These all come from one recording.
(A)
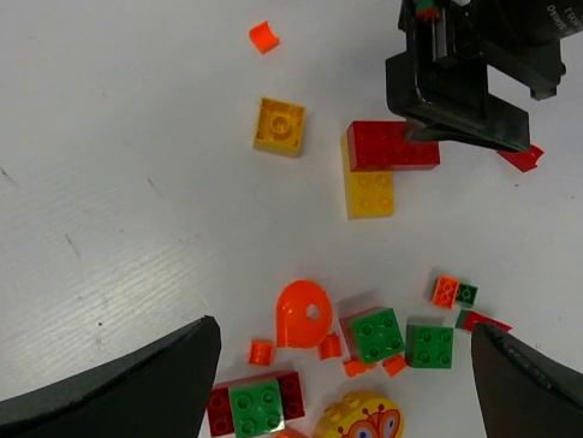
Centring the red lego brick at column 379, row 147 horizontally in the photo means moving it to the left.
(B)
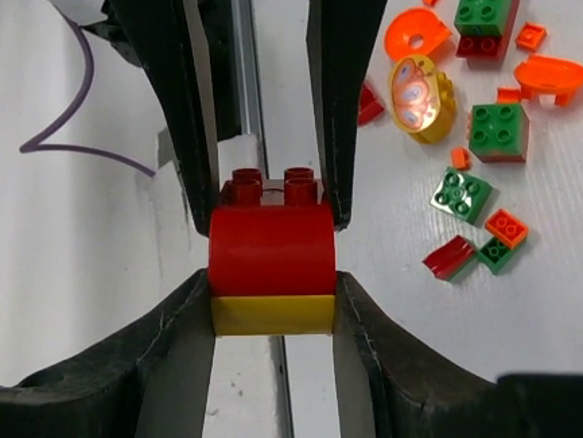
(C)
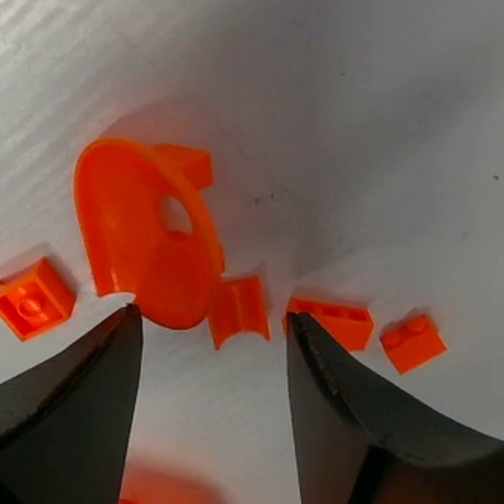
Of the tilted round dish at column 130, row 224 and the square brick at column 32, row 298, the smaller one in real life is the square brick.
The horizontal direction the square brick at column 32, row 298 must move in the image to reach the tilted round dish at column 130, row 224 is right.
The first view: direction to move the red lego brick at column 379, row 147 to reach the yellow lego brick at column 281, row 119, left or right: left
